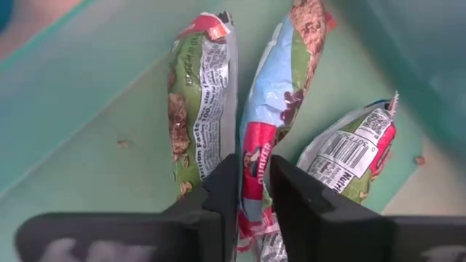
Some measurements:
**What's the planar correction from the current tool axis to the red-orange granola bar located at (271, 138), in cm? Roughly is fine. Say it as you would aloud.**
right by one centimetre / up by two centimetres

